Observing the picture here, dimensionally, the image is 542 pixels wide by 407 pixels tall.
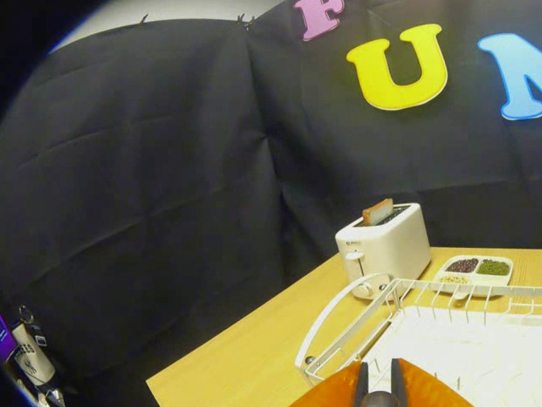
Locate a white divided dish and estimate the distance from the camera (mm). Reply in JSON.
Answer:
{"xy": [476, 272], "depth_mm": 428}

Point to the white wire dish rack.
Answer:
[501, 361]

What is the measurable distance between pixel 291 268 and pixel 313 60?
35.74 inches

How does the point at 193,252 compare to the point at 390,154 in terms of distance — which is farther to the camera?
the point at 193,252

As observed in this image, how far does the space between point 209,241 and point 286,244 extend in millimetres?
315

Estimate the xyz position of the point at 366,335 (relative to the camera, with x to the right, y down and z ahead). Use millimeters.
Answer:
(142, 244, 385)

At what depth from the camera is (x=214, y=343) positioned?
547mm

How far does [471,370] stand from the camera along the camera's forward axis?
0.207 m

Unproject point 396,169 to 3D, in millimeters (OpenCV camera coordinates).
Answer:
(343, -121, 730)

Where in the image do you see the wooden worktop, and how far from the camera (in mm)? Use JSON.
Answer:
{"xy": [229, 378], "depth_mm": 394}

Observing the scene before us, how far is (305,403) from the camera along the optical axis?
0.276 ft

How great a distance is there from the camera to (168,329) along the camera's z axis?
0.816 metres

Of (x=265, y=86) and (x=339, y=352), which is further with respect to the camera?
(x=265, y=86)

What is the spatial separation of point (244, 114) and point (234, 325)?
0.854m

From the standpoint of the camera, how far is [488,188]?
1.744ft

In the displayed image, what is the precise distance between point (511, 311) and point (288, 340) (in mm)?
406

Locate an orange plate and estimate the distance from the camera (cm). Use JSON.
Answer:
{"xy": [423, 405], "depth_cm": 6.5}

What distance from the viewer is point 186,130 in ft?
3.127

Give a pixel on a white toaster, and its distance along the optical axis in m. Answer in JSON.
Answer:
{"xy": [383, 249], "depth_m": 0.459}

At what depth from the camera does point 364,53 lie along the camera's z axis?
2.401 ft

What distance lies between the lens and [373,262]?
46.5 cm

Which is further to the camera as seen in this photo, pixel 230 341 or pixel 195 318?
pixel 195 318
